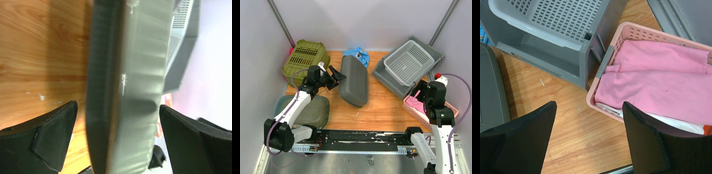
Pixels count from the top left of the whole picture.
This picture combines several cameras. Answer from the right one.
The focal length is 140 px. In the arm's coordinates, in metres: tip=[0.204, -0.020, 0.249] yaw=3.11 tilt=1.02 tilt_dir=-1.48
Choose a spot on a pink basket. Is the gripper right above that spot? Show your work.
Pink basket: pixel (654, 72)
Spot straight below the gripper: (607, 105)
Offset right in the picture ≈ 0.102 m
Offset up in the picture ≈ 0.069 m
Picture right, in the arm's axes = (cos(yaw), sin(yaw)) = (cos(3.11), sin(3.11)) = (-1.000, 0.032)
Picture up, in the arm's axes = (-sin(yaw), cos(yaw)) = (-0.032, -1.000)
Move = offset right × picture right + offset up × picture up = 0.102 × (-1.000, 0.032) + 0.069 × (-0.032, -1.000) = (-0.104, -0.066) m
New position = tip + move = (0.204, -0.020) + (-0.104, -0.066) = (0.100, -0.086) m
Distance to move = √((-0.104)² + (-0.066)²) = 0.123 m
Lined up (within 0.02 m)? 0.123 ≥ 0.02, so no
